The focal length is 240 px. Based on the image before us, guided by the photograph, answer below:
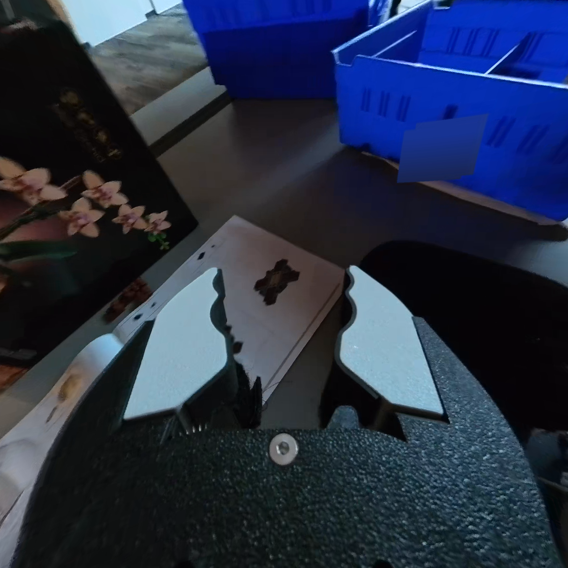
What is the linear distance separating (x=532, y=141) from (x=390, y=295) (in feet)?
0.75

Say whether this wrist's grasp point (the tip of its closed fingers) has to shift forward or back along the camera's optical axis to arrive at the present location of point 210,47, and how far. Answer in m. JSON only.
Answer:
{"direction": "forward", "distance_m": 0.265}

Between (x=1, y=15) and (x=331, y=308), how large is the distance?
38.3 centimetres

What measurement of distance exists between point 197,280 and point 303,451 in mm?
85

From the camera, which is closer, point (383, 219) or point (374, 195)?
point (383, 219)

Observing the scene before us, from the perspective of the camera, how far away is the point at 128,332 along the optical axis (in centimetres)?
25.1

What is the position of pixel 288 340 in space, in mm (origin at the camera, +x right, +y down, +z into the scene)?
(4, 53, 224)

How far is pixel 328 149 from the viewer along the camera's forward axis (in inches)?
14.07

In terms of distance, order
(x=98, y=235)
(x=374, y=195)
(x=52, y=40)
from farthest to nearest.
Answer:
1. (x=374, y=195)
2. (x=98, y=235)
3. (x=52, y=40)

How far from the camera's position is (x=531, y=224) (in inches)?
9.70

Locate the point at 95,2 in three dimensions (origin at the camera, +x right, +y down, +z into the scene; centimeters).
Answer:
(-237.9, -355.6, 301.1)

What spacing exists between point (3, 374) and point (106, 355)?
0.327ft

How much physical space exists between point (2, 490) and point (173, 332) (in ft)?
0.88

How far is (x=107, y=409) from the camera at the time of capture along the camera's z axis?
6.1 centimetres

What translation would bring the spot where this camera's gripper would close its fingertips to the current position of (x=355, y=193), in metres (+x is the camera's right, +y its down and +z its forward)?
(0.092, -0.108, 0.161)

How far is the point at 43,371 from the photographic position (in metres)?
0.24

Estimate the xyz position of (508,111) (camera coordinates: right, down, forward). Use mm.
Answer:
(186, -143, 197)

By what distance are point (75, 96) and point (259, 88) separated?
1.220ft

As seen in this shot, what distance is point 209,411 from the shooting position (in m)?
0.07

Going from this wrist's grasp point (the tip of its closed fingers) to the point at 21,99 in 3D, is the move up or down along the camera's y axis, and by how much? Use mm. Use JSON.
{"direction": "up", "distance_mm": 111}

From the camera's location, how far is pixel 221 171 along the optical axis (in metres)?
0.37

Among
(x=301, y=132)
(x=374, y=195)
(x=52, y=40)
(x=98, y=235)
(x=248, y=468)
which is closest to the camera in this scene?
(x=248, y=468)

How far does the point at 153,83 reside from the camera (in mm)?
2315

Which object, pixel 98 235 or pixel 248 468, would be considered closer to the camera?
pixel 248 468

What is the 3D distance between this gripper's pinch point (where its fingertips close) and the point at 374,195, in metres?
0.22

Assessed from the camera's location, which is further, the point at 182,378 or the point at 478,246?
the point at 478,246

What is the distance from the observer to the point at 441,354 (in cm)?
7.4
